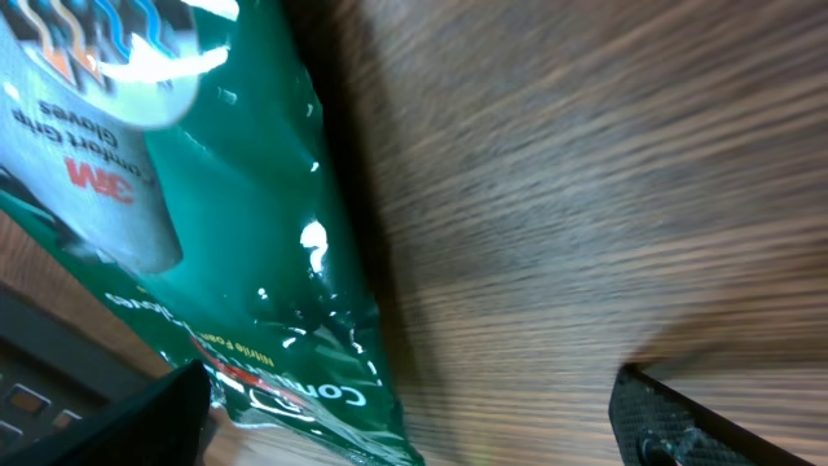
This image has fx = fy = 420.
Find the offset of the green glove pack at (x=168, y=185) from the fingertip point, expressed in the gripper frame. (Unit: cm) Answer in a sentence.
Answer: For the jaws to reach the green glove pack at (x=168, y=185), they need to travel 4.3cm left, 4.8cm up and 0.1cm back.
